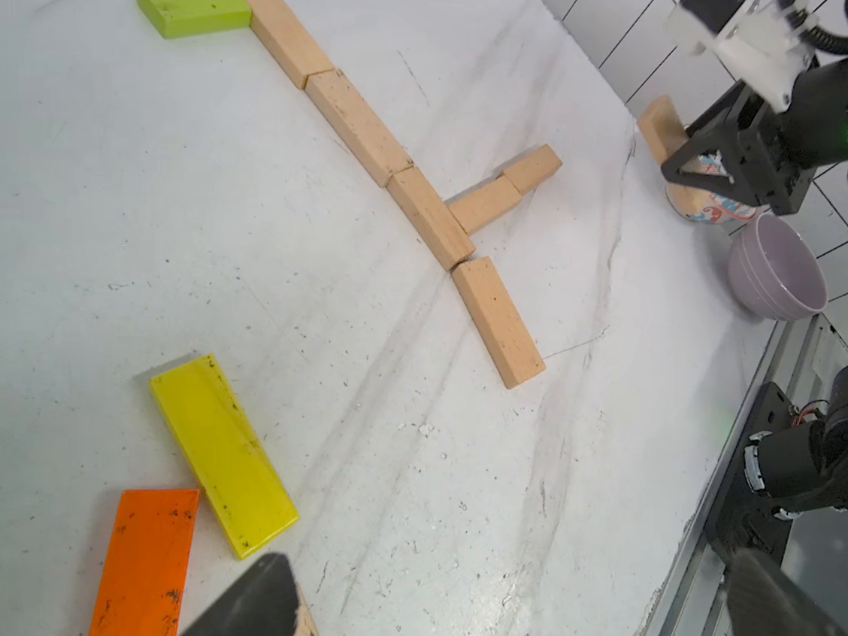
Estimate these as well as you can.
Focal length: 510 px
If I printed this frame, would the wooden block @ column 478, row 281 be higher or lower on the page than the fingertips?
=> higher
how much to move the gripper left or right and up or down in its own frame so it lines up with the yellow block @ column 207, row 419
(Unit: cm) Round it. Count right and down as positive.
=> [-14, 7]
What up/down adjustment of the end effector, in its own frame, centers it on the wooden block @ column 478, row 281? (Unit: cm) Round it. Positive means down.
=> 7
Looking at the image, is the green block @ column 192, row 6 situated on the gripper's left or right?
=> left
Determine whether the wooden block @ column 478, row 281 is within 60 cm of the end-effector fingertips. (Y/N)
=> Y
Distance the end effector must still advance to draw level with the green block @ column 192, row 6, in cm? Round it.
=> 31
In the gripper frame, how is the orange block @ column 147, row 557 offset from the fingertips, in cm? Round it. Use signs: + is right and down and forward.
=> [-14, 10, 8]
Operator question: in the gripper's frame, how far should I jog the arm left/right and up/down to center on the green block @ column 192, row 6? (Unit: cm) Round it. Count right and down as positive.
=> [-20, -9]
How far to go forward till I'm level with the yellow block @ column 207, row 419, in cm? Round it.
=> 12
